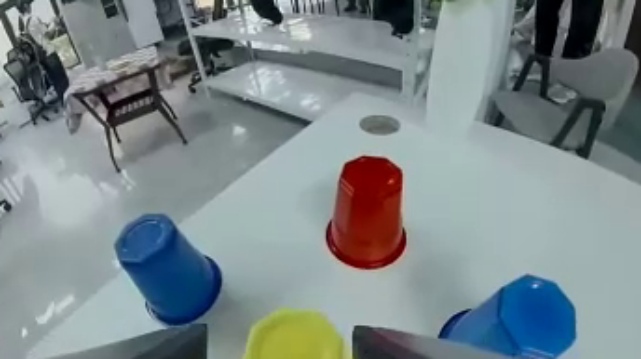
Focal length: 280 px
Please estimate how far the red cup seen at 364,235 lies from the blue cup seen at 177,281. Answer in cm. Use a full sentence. The distance of the red cup seen at 364,235 from the blue cup seen at 177,281 is about 14.8 centimeters.
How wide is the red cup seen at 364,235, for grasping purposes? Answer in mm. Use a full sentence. The red cup seen at 364,235 measures 53 millimeters across.
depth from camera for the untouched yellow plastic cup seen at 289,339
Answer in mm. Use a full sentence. The depth of the untouched yellow plastic cup seen at 289,339 is 142 millimeters.
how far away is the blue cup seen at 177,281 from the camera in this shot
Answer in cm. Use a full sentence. The blue cup seen at 177,281 has a depth from the camera of 19.7 centimeters.
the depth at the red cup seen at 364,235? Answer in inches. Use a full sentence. The distance between the lens and the red cup seen at 364,235 is 8.6 inches.
